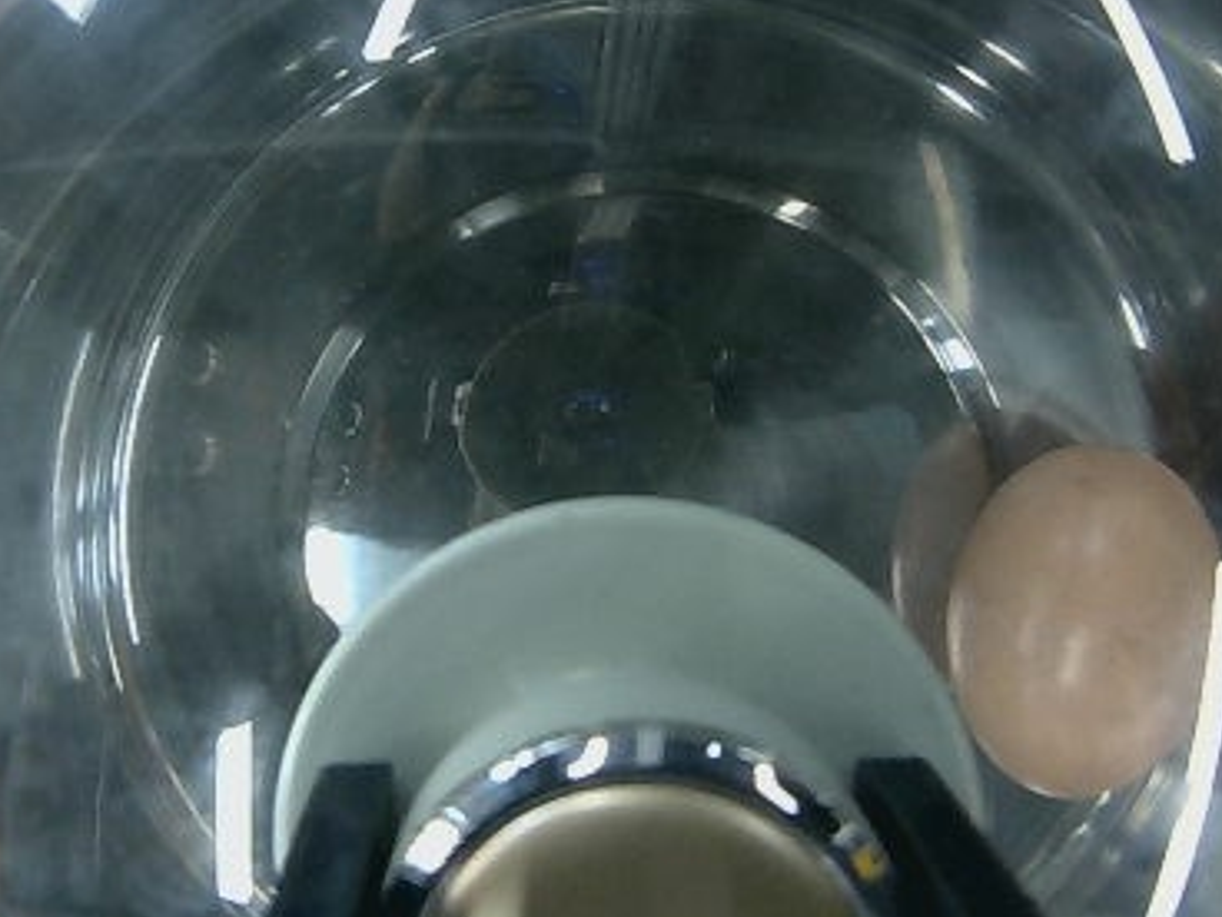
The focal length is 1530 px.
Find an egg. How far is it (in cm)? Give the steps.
Pixel: (1084, 569)
Edge pixels: (1058, 796), (1097, 446)
Span in the image = √((1097 − 1058)² + (796 − 446)²) = 352 px
Actual span ≈ 5.6 cm
Depth = focal length × actual span ÷ span in the image = 1530 × 5.6 ÷ 352 = 24.3 cm
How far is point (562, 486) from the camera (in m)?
0.268
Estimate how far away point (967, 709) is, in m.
0.247
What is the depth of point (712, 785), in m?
0.126
